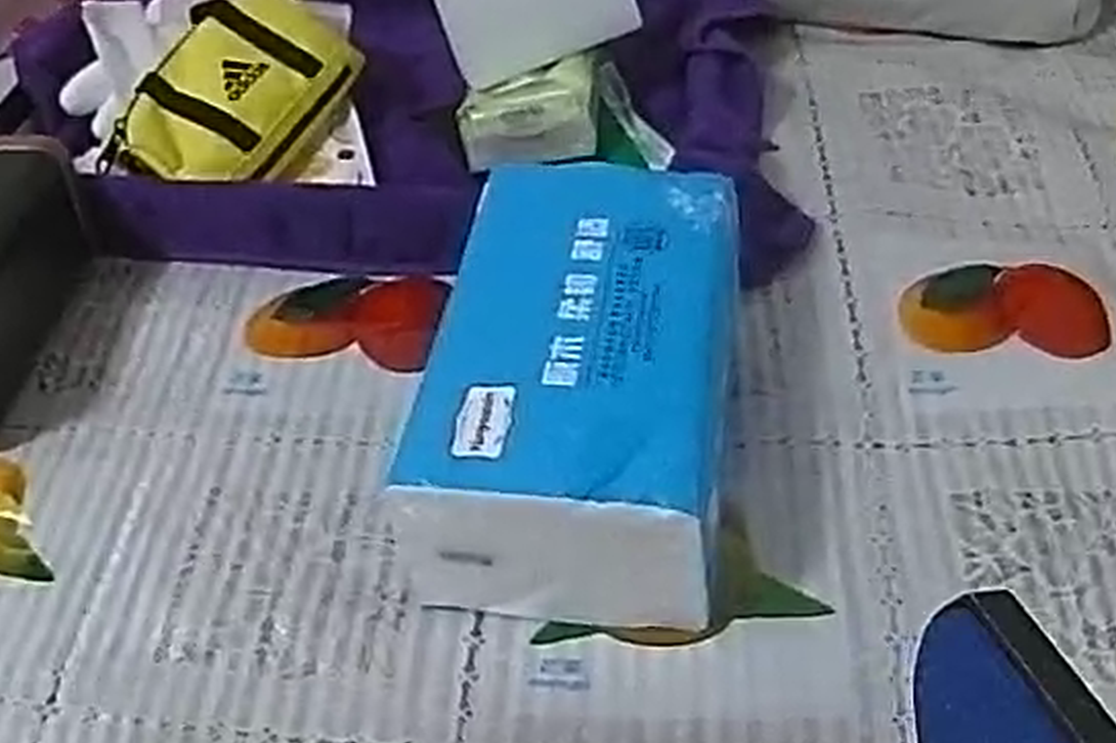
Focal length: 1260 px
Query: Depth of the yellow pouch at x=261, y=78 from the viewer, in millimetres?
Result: I'd say 544 millimetres.
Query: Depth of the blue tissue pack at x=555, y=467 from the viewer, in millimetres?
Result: I'd say 334 millimetres.
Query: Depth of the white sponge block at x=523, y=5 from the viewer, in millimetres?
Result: I'd say 533 millimetres.
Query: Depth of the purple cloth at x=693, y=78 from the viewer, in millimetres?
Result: I'd say 533 millimetres.
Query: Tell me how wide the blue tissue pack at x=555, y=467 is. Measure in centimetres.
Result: Close to 8.9 centimetres.
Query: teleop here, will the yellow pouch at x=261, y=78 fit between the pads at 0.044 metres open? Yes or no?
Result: No.
